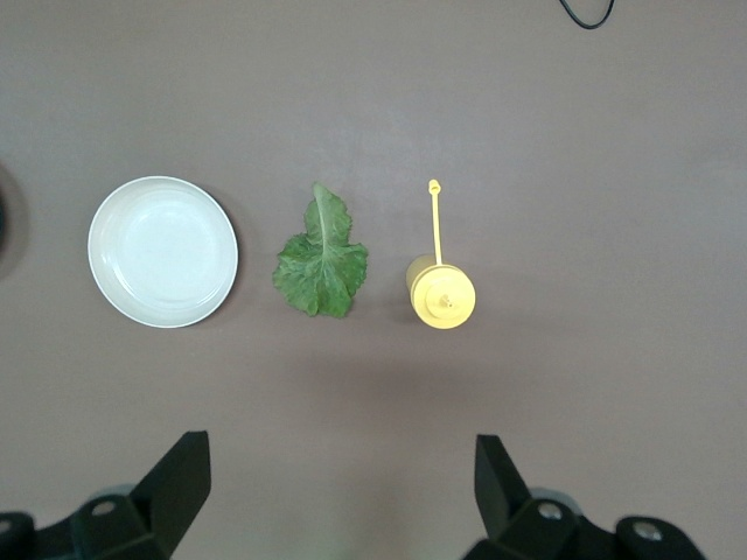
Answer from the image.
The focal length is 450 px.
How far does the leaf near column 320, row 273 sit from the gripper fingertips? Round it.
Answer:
About 0.45 meters.
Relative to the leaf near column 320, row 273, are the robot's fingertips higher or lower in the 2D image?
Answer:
Lower.
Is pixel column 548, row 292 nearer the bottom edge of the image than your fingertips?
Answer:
No.
